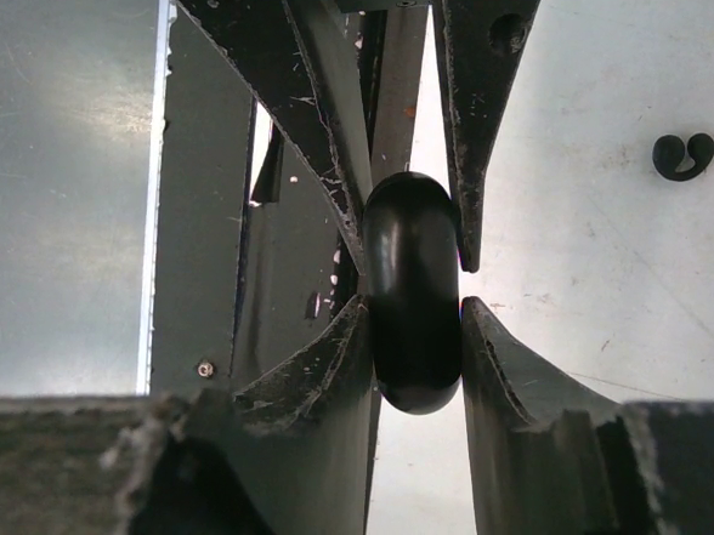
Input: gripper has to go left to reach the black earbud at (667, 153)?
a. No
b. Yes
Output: a. No
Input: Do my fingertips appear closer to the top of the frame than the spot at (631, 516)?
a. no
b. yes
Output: b. yes
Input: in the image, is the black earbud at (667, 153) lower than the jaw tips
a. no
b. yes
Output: a. no
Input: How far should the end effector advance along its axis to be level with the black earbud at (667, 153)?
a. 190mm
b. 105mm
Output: b. 105mm
